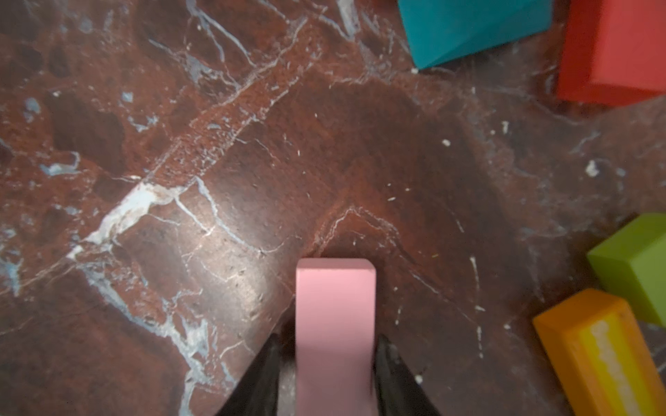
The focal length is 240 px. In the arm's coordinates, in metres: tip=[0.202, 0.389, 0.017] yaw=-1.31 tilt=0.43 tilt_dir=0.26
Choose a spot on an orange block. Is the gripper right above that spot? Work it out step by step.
Orange block: pixel (594, 356)
Going straight down, the gripper lands at: (322, 343)
Error right in the image ~ 0.106 m
Error up in the image ~ -0.002 m
Image right, in the arm's axes = (cos(yaw), sin(yaw)) = (cos(-1.31), sin(-1.31)) = (0.258, -0.966)
Image up, in the arm's axes = (-sin(yaw), cos(yaw)) = (0.966, 0.258)
Move = error right * image right + error up * image up = 0.106 * (0.258, -0.966) + (-0.002) * (0.966, 0.258) = (0.025, -0.103) m
New position = tip + move = (0.202, 0.389) + (0.025, -0.103) = (0.227, 0.286) m
Distance to move = sqrt(0.025**2 + (-0.103)**2) = 0.106 m
Lined up (within 0.02 m)? 0.106 >= 0.02, so no
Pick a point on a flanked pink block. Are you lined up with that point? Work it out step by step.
Flanked pink block: pixel (335, 288)
Going straight down, the gripper lands at: (322, 343)
Error right in the image ~ 0.005 m
Error up in the image ~ 0.024 m
Image right, in the arm's axes = (cos(yaw), sin(yaw)) = (cos(-1.31), sin(-1.31)) = (0.258, -0.966)
Image up, in the arm's axes = (-sin(yaw), cos(yaw)) = (0.966, 0.258)
Move = error right * image right + error up * image up = 0.005 * (0.258, -0.966) + 0.024 * (0.966, 0.258) = (0.024, 0.001) m
New position = tip + move = (0.202, 0.389) + (0.024, 0.001) = (0.226, 0.390) m
Distance to move = sqrt(0.024**2 + 0.001**2) = 0.024 m
Lined up (within 0.02 m)? 0.024 >= 0.02, so no
